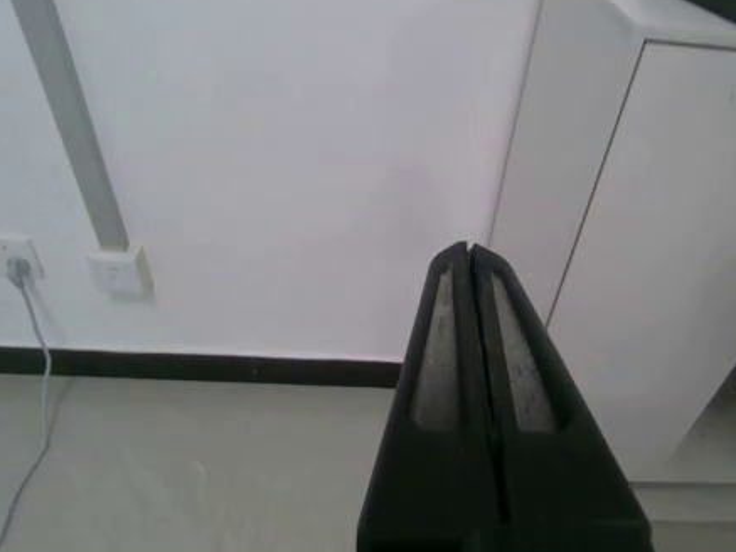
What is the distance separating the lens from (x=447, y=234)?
2.942 feet

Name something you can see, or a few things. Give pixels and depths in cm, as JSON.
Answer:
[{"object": "cabinet", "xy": [561, 147], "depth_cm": 57.7}, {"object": "shut door", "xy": [730, 231], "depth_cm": 52.9}]

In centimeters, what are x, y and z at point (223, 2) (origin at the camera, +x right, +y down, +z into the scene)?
(-17.7, -33.8, 70.0)

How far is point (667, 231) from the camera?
52.8 centimetres

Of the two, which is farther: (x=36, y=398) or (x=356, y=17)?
(x=36, y=398)

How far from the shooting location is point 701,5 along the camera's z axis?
45.6 centimetres

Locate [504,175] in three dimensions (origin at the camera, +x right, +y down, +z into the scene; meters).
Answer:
(0.207, -0.152, 0.819)

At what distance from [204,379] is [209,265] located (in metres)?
0.278

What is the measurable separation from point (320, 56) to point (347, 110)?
3.09 inches

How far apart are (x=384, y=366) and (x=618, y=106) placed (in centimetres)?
73.4

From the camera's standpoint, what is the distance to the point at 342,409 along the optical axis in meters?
1.080

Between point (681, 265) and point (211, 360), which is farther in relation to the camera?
point (211, 360)

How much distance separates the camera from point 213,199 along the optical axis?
33.99 inches

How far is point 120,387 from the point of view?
42.94 inches

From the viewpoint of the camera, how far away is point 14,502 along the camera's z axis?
940 mm

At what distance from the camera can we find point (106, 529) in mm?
915

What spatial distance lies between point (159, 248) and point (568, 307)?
0.651 metres
